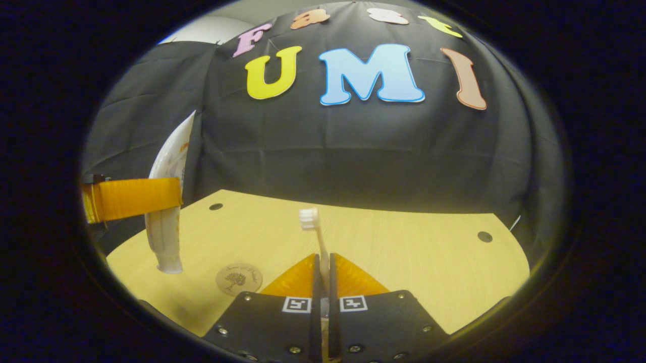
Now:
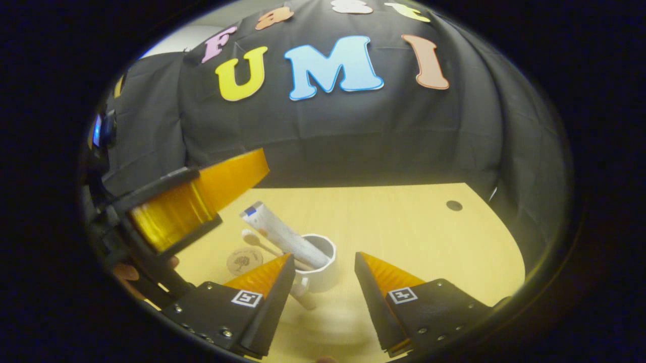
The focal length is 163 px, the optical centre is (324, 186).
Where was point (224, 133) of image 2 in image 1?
[244, 132]
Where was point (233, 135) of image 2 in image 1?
[254, 136]
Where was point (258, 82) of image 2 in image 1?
[288, 82]
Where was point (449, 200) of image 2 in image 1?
[481, 231]
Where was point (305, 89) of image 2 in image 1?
[338, 95]
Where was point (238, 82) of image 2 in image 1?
[267, 80]
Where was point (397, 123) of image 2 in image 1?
[434, 142]
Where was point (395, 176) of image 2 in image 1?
[424, 201]
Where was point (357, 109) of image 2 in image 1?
[394, 122]
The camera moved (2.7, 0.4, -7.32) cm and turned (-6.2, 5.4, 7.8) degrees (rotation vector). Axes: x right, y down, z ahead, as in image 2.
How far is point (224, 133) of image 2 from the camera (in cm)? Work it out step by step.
In image 1: (244, 132)
Lens distortion: too large to triangulate
Estimated depth ≈ 67.6 cm
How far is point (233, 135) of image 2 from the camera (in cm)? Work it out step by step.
In image 1: (254, 136)
Lens distortion: too large to triangulate
Estimated depth ≈ 67.5 cm
